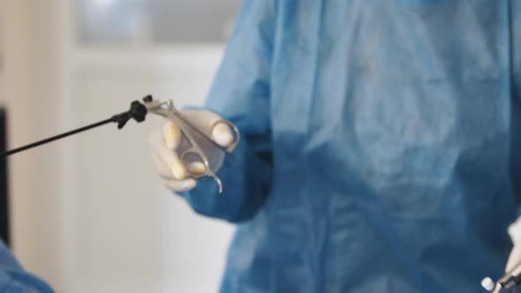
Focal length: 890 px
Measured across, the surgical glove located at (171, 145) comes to 10.5 centimeters.
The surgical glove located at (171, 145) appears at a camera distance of 108.3 centimeters.
